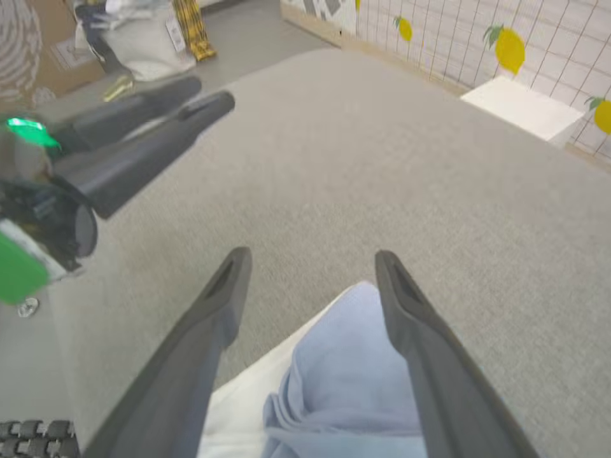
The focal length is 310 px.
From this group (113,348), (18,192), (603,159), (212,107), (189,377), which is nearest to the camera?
(189,377)

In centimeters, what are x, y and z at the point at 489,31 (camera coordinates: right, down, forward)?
(43.7, -46.9, 73.5)

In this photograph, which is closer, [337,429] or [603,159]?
[337,429]

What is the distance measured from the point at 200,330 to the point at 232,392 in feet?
0.502

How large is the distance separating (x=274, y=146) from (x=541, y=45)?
698mm

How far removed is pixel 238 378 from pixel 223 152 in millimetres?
236

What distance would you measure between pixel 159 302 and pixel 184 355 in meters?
0.207

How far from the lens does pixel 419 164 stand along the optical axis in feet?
0.991

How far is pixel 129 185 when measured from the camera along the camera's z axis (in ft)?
0.428

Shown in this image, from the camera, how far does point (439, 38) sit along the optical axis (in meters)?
0.852

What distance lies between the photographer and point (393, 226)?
0.850ft

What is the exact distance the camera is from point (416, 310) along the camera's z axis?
0.264 ft

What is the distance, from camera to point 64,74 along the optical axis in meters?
1.325

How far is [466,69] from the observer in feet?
2.738

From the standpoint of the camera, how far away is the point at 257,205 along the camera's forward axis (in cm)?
29.3

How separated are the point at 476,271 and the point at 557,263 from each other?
0.060 m

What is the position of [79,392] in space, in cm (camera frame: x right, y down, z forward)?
(-16.7, 12.1, 22.4)

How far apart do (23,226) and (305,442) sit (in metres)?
0.166

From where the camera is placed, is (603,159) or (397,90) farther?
(603,159)

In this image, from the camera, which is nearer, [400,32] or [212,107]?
[212,107]

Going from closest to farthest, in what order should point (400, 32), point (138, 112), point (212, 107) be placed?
point (212, 107) < point (138, 112) < point (400, 32)

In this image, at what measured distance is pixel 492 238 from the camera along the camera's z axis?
9.63 inches

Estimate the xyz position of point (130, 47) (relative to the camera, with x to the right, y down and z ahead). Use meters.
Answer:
(-0.717, -0.744, 1.251)
